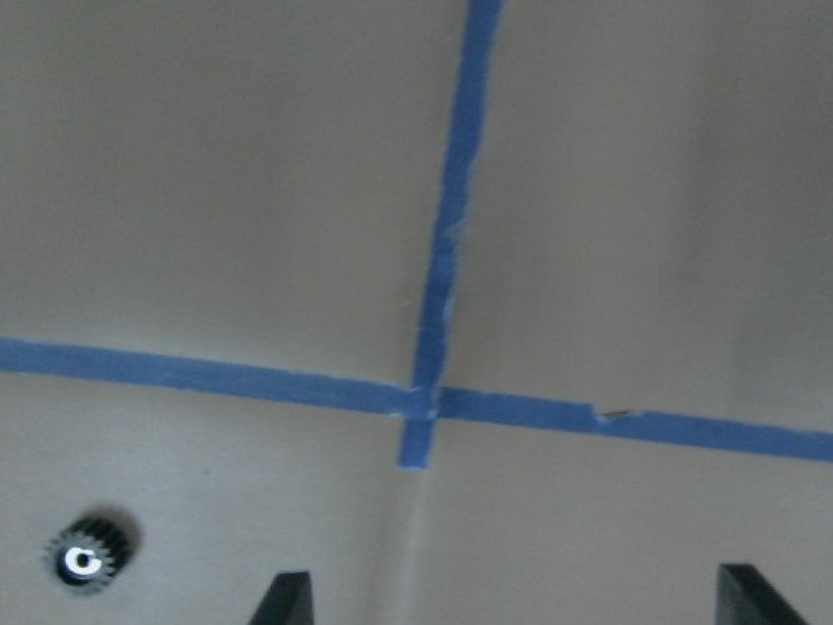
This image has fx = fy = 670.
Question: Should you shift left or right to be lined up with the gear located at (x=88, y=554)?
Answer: Left.

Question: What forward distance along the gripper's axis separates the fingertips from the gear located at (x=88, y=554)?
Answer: 1.8 in.

